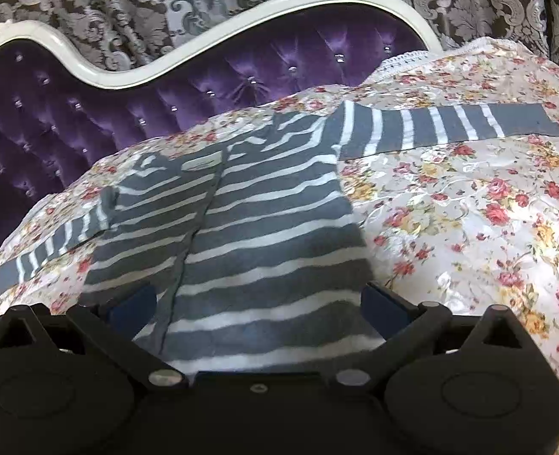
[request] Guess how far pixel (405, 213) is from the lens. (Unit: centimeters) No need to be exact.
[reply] 26 cm.
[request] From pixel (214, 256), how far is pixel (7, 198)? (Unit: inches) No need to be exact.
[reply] 27 in.
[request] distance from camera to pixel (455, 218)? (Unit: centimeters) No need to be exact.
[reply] 23 cm.
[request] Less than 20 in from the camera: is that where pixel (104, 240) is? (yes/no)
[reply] Yes.
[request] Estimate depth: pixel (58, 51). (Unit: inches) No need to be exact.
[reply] 21 in.
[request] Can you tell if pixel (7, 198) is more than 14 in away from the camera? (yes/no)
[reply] Yes.
